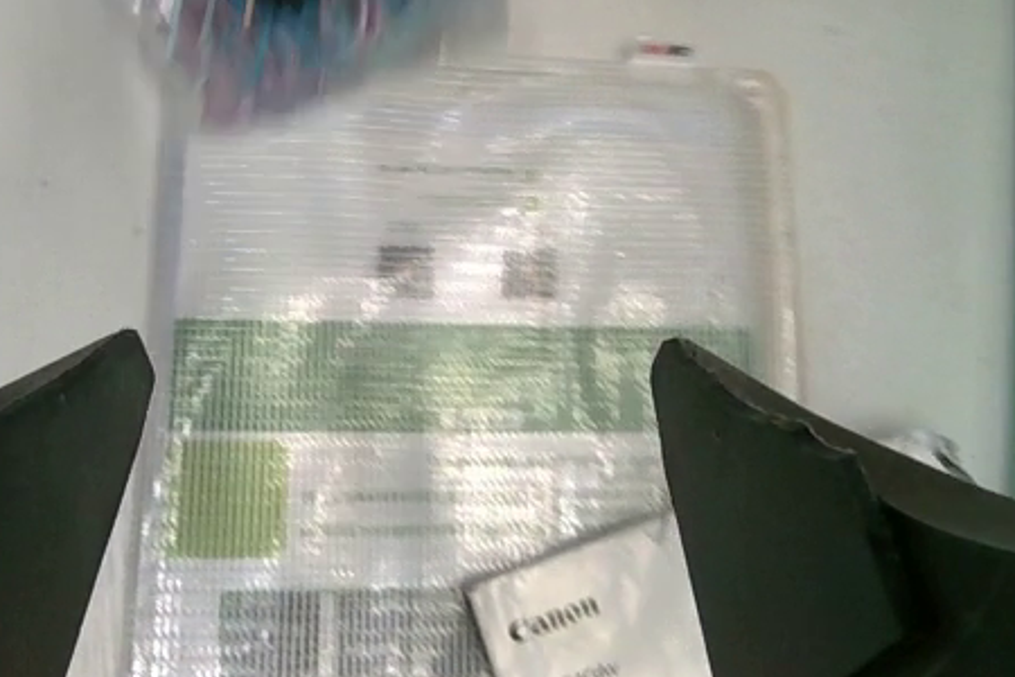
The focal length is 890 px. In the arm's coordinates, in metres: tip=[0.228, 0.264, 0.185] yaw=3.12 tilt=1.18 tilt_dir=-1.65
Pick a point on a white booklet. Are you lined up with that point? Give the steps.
White booklet: pixel (587, 630)
Going straight down, the gripper lands at: (349, 442)
Offset right in the picture ~ 0.079 m
Offset up in the picture ~ -0.060 m
Picture right, in the arm's axes = (cos(yaw), sin(yaw)) = (cos(3.12), sin(3.12)) = (-1.000, 0.022)
Picture up, in the arm's axes = (-sin(yaw), cos(yaw)) = (-0.022, -1.000)
Move = offset right * picture right + offset up * picture up = 0.079 * (-1.000, 0.022) + (-0.060) * (-0.022, -1.000) = (-0.078, 0.062) m
New position = tip + move = (0.228, 0.264) + (-0.078, 0.062) = (0.150, 0.326) m
Distance to move = sqrt((-0.078)**2 + 0.062**2) = 0.100 m
Lined up (within 0.02 m)? 0.100 >= 0.02, so no
